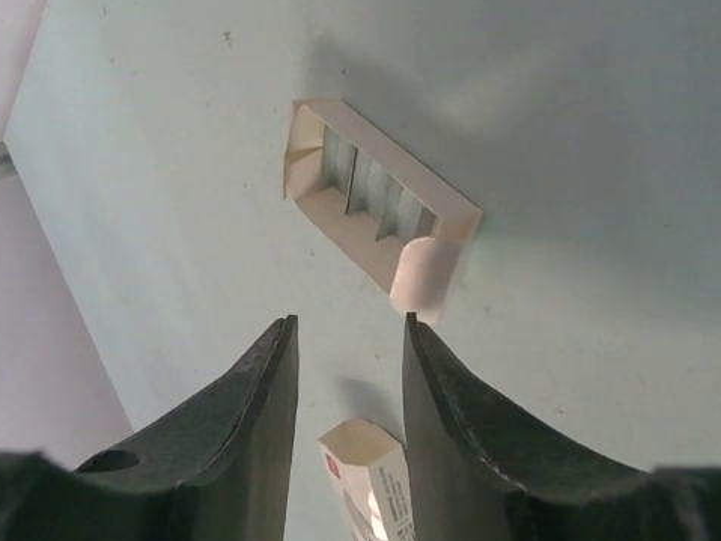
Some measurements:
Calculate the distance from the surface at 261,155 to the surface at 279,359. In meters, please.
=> 0.12
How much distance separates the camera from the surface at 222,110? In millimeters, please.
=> 233
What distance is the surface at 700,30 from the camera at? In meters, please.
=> 0.10
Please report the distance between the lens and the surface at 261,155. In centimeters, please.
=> 22
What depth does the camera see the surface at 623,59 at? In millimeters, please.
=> 110
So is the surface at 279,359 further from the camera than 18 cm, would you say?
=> Nope
